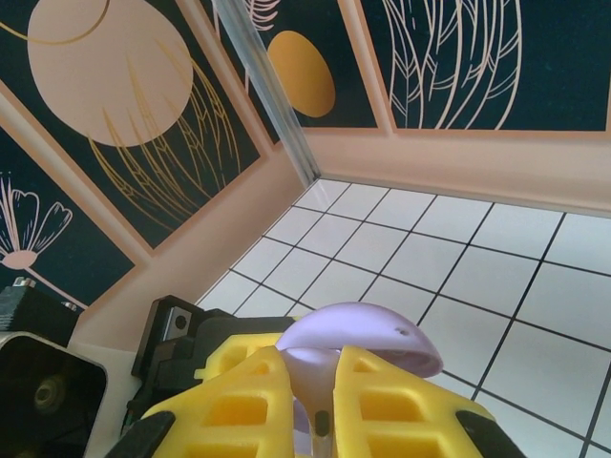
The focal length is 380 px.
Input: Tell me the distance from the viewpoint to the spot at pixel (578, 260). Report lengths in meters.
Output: 0.477 metres.
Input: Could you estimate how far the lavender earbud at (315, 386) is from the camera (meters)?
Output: 0.091 metres.
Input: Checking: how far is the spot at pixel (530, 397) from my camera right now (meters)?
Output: 0.389 metres.
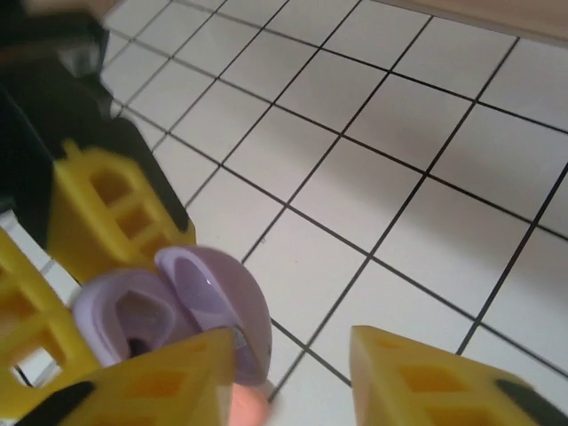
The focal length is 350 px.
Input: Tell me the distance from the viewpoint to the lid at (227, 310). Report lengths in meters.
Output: 0.089 metres.
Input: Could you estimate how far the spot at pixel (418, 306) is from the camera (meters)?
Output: 0.294 metres.
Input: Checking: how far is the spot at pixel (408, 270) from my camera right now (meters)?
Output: 0.308 metres.
